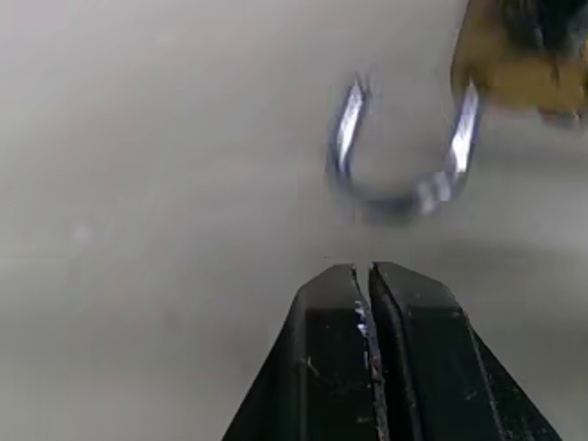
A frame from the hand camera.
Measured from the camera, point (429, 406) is 6cm away.
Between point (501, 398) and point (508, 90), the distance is 5cm.
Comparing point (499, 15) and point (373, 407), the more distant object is point (499, 15).
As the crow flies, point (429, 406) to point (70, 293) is 14cm.
